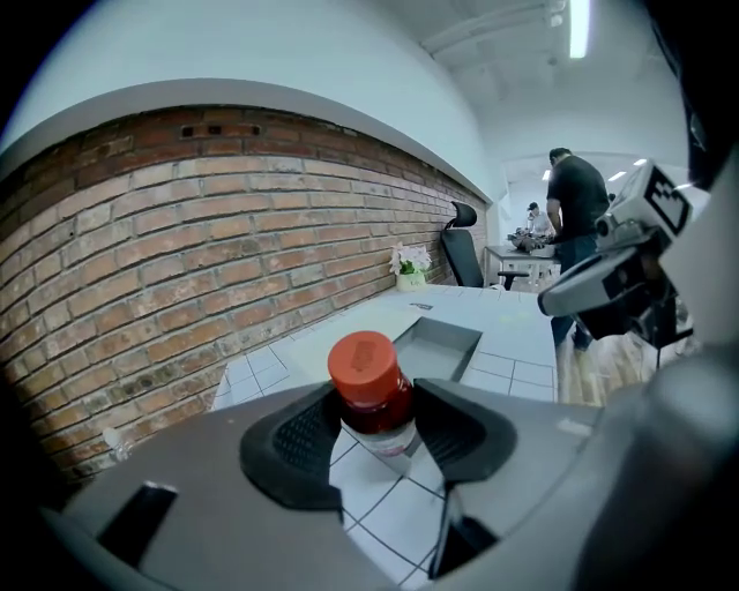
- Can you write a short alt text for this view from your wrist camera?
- A robot gripper works over a white tiled table beside a wall, with people busy in the background.
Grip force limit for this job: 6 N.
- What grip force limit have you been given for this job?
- 6 N
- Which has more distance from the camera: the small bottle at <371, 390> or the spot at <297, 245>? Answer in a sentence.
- In terms of distance to the camera, between the spot at <297, 245> and the small bottle at <371, 390> the larger belongs to the spot at <297, 245>.
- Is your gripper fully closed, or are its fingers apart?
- The fingers are apart, with an object held between them.
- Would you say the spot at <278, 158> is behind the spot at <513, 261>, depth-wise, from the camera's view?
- no
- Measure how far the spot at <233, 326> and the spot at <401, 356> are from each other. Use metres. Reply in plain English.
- Straight-line distance, the spot at <233, 326> to the spot at <401, 356>: 0.425 metres.
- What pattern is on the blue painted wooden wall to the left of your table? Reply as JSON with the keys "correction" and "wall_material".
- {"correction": "The wall beside the table is not blue painted wood; it is reddish-brown brick.", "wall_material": "brick"}
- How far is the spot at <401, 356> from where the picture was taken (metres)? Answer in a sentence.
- The image puts the spot at <401, 356> at a depth of 0.326 metres.
